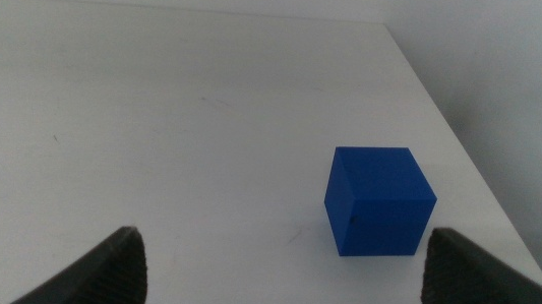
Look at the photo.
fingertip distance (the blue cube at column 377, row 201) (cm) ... 16.4
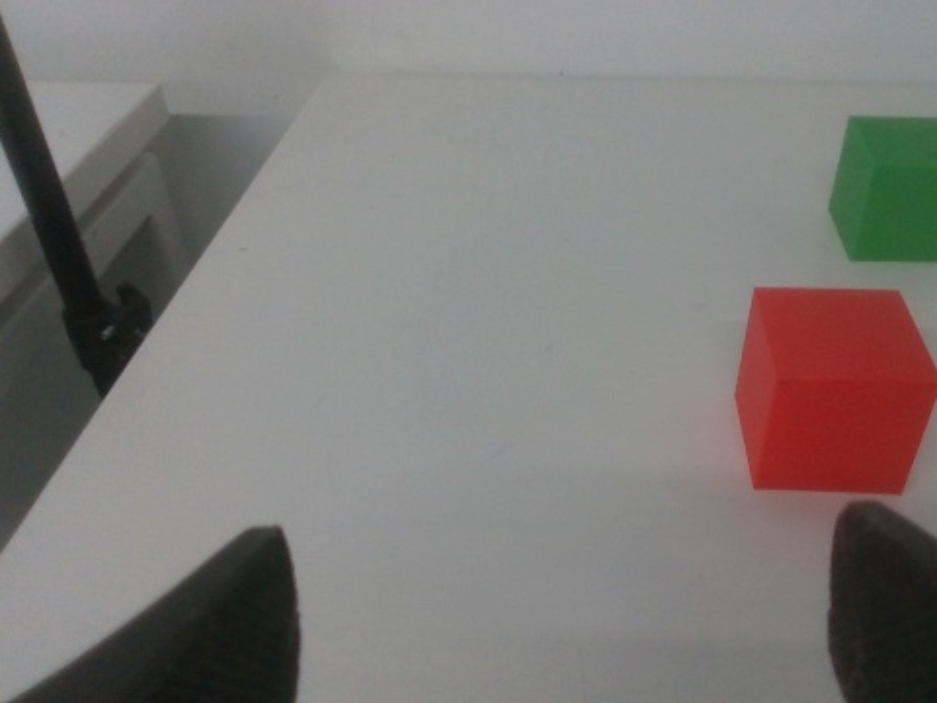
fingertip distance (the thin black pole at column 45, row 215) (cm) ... 41.3
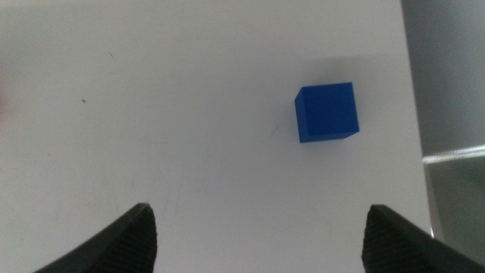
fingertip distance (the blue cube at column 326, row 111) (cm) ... 22.5
